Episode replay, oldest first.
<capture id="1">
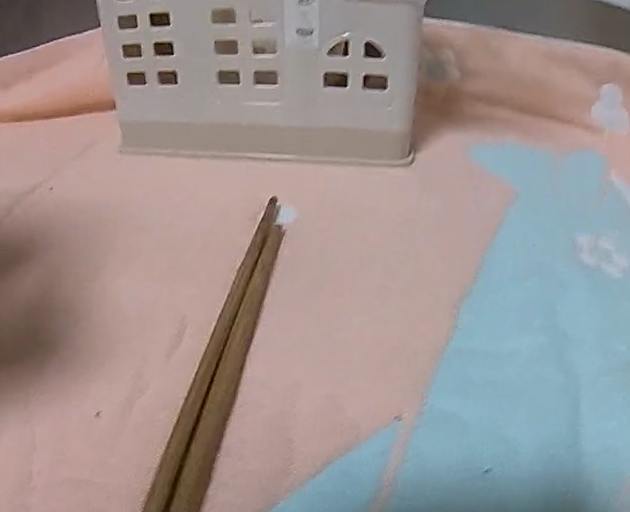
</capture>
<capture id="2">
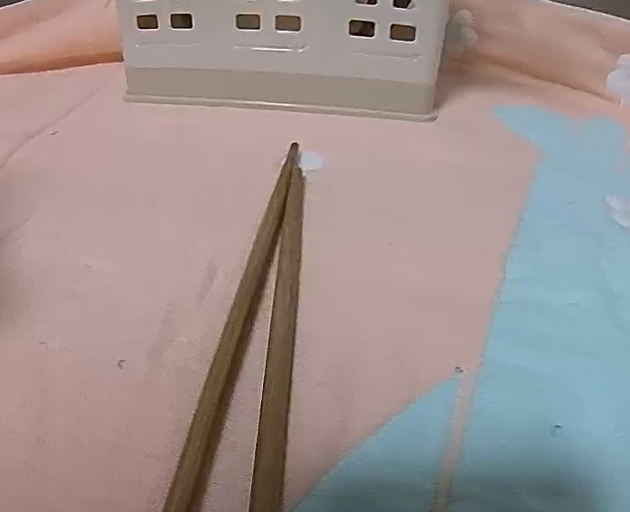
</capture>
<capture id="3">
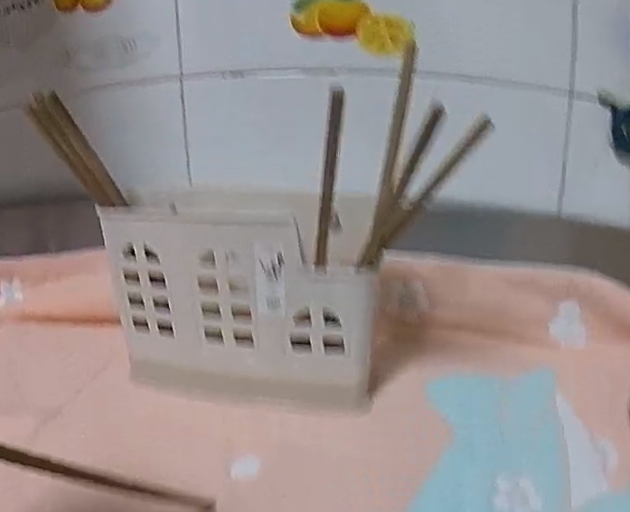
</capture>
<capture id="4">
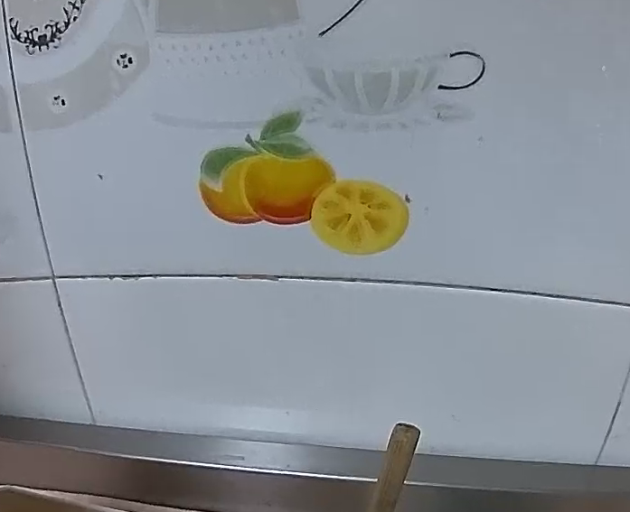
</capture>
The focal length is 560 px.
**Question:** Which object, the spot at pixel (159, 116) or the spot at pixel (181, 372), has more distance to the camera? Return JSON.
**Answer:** {"estimate": "spot at pixel (181, 372)"}

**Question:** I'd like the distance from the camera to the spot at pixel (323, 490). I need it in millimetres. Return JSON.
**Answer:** {"estimate_mm": 305}

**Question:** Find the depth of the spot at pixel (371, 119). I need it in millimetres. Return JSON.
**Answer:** {"estimate_mm": 248}

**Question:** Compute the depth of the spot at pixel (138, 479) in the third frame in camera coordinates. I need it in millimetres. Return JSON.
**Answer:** {"estimate_mm": 318}

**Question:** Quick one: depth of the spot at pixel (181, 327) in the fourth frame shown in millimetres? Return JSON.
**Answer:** {"estimate_mm": 306}

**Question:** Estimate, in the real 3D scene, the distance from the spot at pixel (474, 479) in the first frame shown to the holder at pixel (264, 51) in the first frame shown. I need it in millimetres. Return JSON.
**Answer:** {"estimate_mm": 253}

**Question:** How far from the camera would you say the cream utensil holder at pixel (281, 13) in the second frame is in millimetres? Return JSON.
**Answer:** {"estimate_mm": 291}

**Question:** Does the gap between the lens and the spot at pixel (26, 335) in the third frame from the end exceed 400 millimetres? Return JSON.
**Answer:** {"estimate": false}

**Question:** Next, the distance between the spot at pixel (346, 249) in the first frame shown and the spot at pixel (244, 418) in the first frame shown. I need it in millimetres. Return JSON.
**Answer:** {"estimate_mm": 110}

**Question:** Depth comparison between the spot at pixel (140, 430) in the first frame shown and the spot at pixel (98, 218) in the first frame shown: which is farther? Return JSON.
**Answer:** {"estimate": "spot at pixel (98, 218) in the first frame shown"}

